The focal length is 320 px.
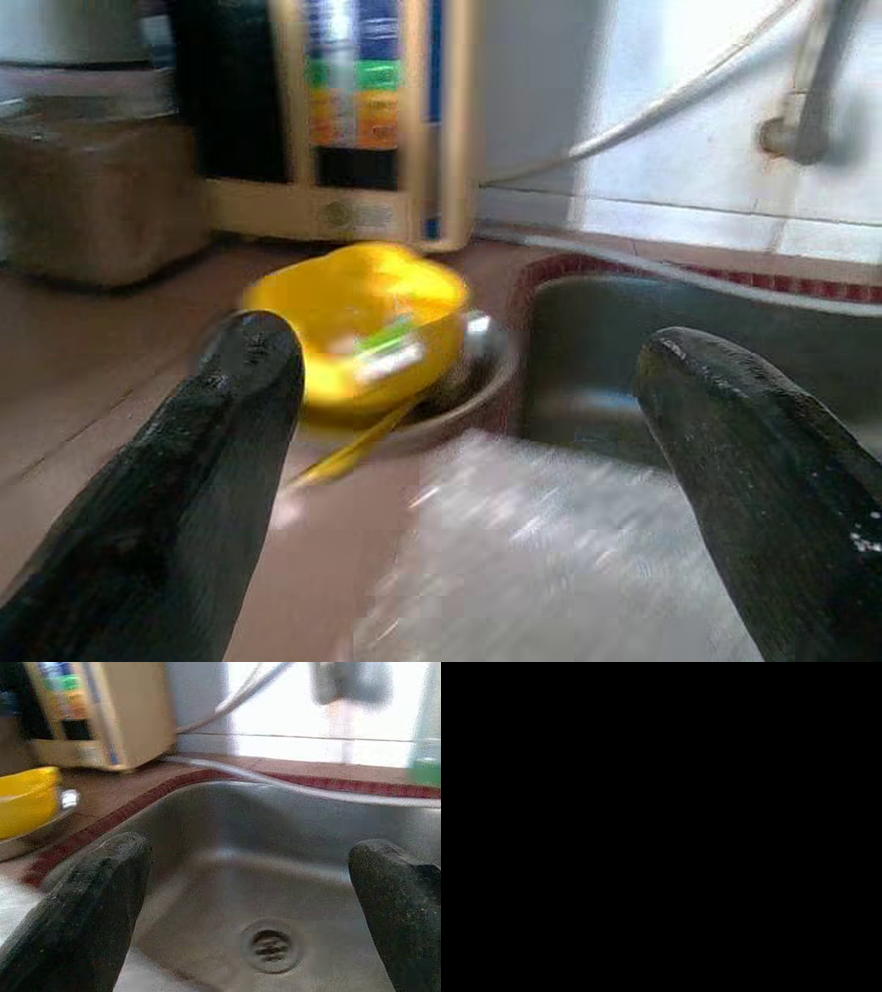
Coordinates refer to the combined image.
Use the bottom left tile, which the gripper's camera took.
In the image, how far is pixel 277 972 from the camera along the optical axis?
1.275 feet

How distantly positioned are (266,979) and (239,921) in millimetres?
96

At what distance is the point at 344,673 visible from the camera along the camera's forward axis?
429 mm

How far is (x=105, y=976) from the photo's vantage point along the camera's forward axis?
6.8 centimetres

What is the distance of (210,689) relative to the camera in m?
0.538

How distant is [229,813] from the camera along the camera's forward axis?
1.696ft

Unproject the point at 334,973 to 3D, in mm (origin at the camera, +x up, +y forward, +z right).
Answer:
(-174, 371, 136)

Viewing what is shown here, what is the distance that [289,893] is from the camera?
48.5 centimetres

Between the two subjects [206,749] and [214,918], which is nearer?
[214,918]

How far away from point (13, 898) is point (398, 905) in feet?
0.779

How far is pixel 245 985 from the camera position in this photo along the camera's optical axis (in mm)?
381

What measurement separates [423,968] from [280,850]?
44.2 cm

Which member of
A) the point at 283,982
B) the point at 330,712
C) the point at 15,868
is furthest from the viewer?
the point at 330,712

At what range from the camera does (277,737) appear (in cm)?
52.0

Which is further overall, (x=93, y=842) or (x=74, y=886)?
(x=93, y=842)

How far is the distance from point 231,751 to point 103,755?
216 mm

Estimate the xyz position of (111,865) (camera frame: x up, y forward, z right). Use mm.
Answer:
(-9, 76, -26)
